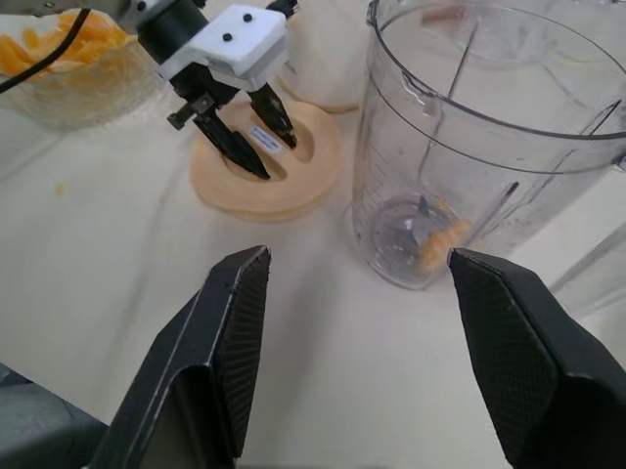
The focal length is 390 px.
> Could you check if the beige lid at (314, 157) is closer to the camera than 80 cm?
Yep
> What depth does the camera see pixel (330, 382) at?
25.7 cm.
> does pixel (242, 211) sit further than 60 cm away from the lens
Nope
